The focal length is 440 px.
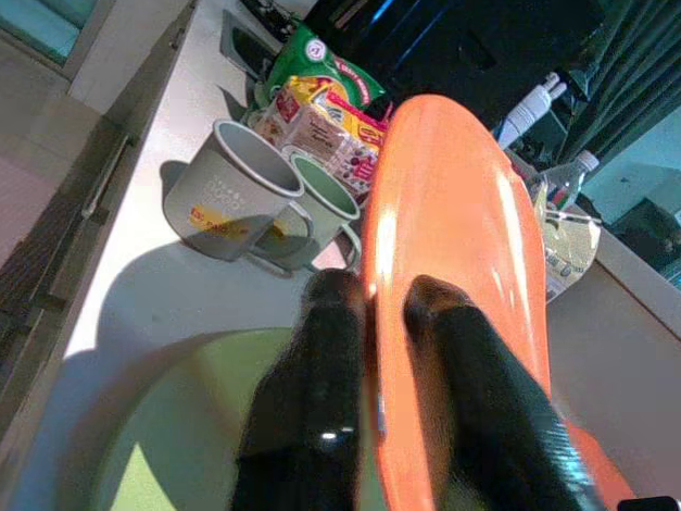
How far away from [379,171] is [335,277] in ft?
0.12

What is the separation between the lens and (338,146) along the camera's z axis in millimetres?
486

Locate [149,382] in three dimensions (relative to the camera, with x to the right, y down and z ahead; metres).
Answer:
(-0.098, 0.065, 0.226)

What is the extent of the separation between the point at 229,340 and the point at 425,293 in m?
0.20

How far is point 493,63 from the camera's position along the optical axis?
64.1 cm

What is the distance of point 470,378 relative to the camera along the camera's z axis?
0.214 ft

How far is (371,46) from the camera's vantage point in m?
0.61

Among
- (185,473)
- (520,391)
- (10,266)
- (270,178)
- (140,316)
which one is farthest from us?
(10,266)

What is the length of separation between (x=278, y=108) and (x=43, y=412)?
386 mm

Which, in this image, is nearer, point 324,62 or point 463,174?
point 463,174

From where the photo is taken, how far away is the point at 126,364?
22.5 centimetres

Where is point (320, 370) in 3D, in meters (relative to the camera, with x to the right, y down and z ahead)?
(-0.003, 0.017, 0.064)

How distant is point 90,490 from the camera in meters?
0.17

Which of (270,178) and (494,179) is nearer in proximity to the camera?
(494,179)

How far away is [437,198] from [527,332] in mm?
103

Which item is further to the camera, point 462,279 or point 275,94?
point 275,94

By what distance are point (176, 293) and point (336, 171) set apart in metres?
0.27

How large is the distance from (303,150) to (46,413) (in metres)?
0.35

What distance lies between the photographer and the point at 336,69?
537 mm

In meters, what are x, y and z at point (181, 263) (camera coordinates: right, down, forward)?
(-0.113, 0.006, 0.314)

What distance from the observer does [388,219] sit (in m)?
0.10

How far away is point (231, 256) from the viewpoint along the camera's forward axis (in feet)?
1.14

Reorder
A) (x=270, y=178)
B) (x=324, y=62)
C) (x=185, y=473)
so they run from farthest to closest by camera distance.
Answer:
(x=324, y=62), (x=270, y=178), (x=185, y=473)
